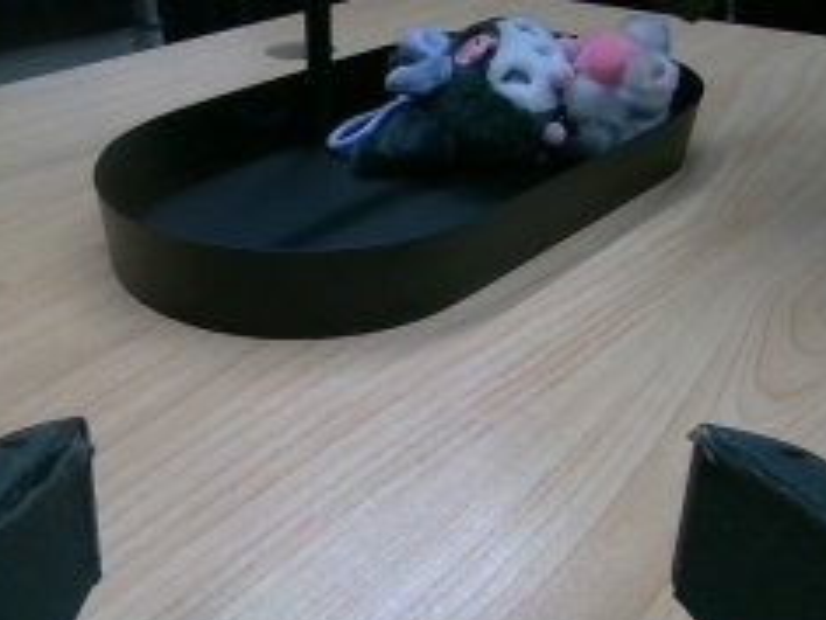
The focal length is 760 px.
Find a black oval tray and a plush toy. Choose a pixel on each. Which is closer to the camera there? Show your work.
Black oval tray: at (386, 257), depth ≈ 22.8 cm
Plush toy: at (617, 96), depth ≈ 30.6 cm
Compare the depths: 22.8 < 30.6
Closer: black oval tray
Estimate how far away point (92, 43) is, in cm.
166.0
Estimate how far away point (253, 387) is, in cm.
22.3
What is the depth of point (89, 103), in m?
0.436
